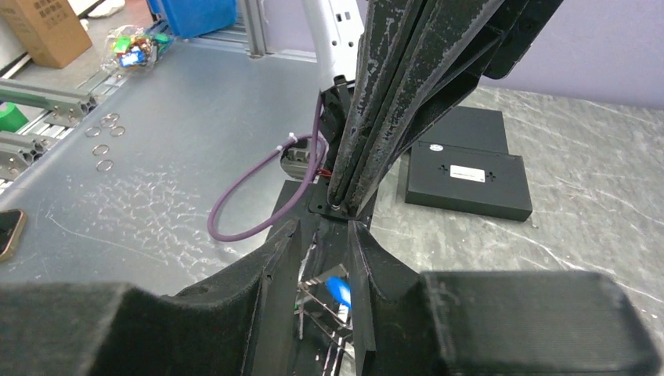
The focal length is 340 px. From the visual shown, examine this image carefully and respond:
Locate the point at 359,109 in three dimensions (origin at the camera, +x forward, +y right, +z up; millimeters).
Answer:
(101, 6, 23)

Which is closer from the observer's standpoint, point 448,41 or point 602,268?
point 448,41

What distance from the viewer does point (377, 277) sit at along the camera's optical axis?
0.082m

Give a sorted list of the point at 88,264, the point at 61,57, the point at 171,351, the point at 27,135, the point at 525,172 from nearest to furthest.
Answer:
1. the point at 171,351
2. the point at 88,264
3. the point at 525,172
4. the point at 27,135
5. the point at 61,57

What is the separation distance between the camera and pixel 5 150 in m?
0.491

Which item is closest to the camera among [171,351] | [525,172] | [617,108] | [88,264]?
[171,351]

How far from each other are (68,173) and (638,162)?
2.793 feet

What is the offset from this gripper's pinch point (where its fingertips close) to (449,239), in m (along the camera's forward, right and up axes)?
(0.277, 0.146, -0.048)

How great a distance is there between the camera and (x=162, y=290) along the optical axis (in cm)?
37.7

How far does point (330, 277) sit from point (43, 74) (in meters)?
2.531

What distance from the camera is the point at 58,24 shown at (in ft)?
6.505

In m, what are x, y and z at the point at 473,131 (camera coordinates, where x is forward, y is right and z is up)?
(0.522, 0.208, 0.085)

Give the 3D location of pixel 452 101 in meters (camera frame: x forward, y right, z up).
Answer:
(0.135, 0.046, 0.034)

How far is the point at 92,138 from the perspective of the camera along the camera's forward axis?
1.755 feet

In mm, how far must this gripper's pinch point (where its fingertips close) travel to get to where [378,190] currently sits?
332

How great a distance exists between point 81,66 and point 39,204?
219.7 centimetres

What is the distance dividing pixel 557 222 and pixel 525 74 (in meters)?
0.325

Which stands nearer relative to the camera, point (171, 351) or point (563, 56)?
point (171, 351)

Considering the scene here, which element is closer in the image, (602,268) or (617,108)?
(602,268)

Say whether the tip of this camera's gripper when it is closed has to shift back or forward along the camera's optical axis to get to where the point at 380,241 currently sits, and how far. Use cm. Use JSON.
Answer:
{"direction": "forward", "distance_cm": 27.4}

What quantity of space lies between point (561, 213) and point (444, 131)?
0.635ft

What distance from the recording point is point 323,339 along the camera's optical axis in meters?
0.348

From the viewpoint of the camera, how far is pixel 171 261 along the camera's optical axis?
400 mm

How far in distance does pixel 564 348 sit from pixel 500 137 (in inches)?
21.37

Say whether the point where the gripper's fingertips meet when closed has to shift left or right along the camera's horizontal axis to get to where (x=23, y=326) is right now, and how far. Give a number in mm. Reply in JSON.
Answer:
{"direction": "left", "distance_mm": 24}

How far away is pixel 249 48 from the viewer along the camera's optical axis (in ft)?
2.284

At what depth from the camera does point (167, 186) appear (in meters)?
0.474
